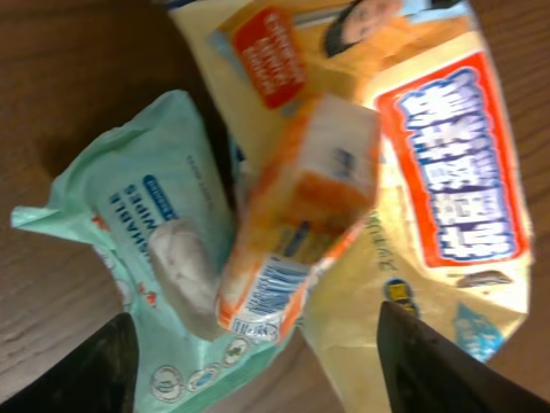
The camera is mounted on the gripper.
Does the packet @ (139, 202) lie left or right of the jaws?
Left.
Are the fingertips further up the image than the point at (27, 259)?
No.
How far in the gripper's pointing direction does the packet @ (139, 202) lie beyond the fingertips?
0.043 meters.
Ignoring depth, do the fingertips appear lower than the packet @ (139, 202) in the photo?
Yes.
